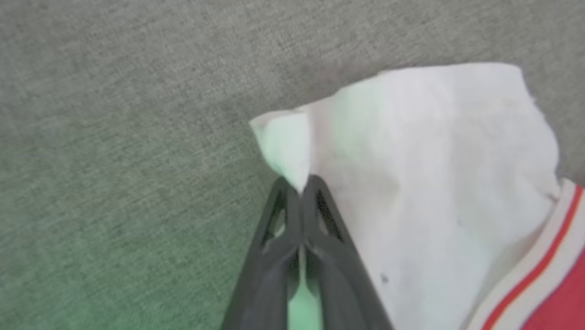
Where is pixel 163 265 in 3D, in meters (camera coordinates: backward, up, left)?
(-0.132, -0.033, 0.043)

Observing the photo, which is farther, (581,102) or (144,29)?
(581,102)

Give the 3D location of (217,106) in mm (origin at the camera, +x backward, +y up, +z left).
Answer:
(-138, 22, 27)

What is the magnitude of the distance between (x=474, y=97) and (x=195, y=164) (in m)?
0.112

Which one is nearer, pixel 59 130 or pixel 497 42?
pixel 59 130

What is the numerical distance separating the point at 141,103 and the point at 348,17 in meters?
0.088

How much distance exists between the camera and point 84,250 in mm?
127

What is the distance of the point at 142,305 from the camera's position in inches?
5.11

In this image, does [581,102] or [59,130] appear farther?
[581,102]

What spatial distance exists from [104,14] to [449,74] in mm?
134

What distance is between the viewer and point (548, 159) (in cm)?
15.3

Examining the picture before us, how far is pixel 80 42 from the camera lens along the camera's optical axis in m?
0.130

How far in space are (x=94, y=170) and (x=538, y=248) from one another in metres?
0.168

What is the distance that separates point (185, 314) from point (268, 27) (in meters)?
0.108

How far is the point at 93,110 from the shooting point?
13.0 cm

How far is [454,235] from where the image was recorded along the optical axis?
138 mm

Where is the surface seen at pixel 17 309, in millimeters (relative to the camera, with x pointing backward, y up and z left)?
(-123, -45, 86)

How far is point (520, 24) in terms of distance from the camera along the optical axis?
168 millimetres

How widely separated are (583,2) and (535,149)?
9.4cm

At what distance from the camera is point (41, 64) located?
0.128 m

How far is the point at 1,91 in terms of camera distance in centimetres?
12.5
